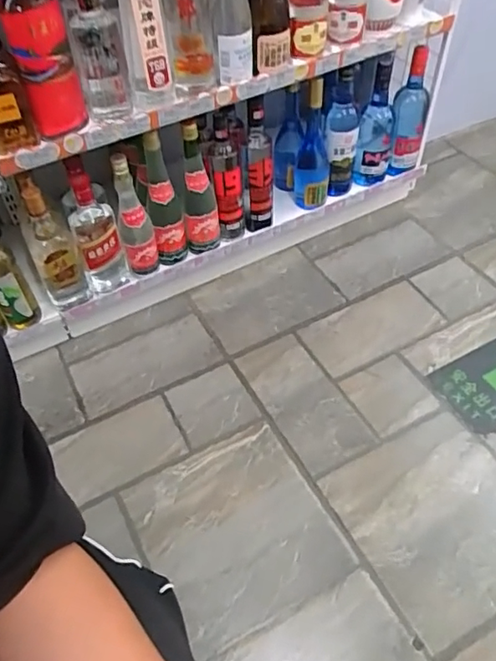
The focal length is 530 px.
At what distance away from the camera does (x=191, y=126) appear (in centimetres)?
95.4

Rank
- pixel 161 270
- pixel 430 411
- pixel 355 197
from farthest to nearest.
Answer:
1. pixel 355 197
2. pixel 161 270
3. pixel 430 411

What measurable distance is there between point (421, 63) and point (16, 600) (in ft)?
3.971

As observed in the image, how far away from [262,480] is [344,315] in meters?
0.406

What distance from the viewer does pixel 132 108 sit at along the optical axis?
89.6 cm

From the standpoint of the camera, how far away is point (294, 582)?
81.3cm

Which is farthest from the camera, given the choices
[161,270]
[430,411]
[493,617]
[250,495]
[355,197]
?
[355,197]

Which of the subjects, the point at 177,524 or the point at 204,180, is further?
the point at 204,180

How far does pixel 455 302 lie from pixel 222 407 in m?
0.554

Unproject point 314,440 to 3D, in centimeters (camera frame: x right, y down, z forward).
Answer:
(12.0, 19.9, 96.3)

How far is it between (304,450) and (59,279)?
55.3 centimetres

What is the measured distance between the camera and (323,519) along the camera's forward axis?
2.863ft

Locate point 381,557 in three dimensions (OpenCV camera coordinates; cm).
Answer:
(20.6, 35.1, 83.2)

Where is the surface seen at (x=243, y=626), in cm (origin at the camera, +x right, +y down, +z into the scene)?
(-0.7, 43.0, 77.4)

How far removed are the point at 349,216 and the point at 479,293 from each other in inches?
13.49

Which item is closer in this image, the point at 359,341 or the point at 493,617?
the point at 493,617

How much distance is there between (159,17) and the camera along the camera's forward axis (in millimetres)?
801

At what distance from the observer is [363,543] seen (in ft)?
2.774

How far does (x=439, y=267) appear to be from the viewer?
1.240m

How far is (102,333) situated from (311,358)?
452 mm

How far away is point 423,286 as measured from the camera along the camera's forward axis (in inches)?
47.04

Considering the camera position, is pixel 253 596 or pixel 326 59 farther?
pixel 326 59

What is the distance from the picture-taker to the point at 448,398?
1.013 m
